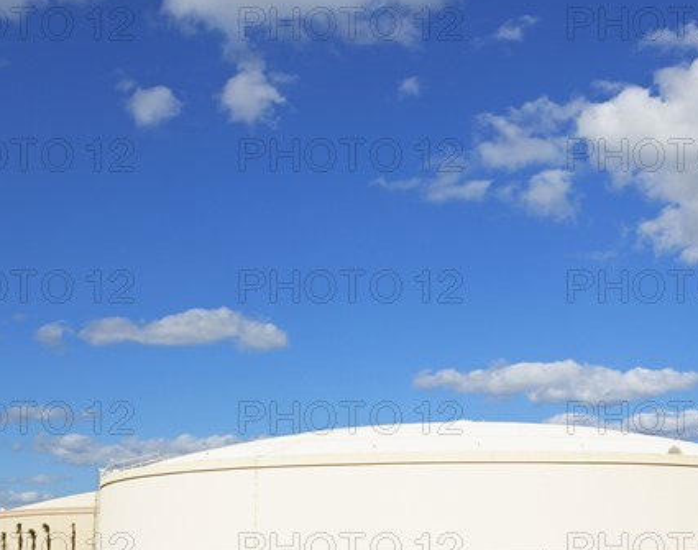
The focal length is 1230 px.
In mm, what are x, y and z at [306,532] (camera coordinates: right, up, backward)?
(-2313, -14050, -67373)

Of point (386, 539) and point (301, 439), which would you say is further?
point (301, 439)

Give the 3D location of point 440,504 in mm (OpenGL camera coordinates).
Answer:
(4960, -12403, -66370)

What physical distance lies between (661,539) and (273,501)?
2166 centimetres

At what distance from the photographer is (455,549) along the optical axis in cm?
6549

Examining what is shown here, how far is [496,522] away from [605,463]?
7143 millimetres

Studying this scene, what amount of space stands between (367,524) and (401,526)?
1883 mm

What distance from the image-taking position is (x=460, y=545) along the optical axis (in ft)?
215

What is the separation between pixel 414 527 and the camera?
66316 millimetres

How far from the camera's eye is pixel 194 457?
80.3 m

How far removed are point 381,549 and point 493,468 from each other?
291 inches

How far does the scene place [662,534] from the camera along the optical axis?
68.3m

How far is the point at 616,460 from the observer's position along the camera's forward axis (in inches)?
2682

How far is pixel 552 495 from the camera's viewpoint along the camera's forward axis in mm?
66928

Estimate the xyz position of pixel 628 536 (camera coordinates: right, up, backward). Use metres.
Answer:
(15.37, -14.39, -67.41)

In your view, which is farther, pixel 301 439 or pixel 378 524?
pixel 301 439

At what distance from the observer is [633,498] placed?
6824 centimetres

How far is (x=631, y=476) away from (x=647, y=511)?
2134mm

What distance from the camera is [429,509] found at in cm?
6640

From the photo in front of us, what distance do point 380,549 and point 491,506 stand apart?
6416 mm
